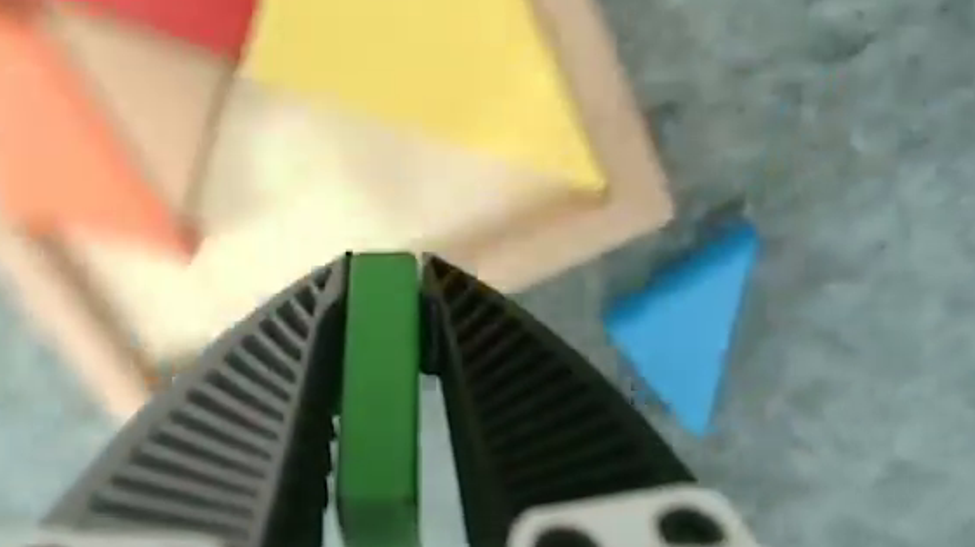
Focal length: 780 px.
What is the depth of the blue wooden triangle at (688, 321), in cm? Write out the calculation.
Actual span ≈ 2.3 cm
Edges: (618, 302), (732, 333)
Span in the image = √((732 - 618)² + (333 - 302)²) = 118 px
Distance from the camera = focal length × actual span / span in the image = 780 × 2.3 / 118 = 15.2 cm
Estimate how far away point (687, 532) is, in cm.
7.6
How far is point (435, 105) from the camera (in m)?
0.145
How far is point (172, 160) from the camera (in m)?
0.150
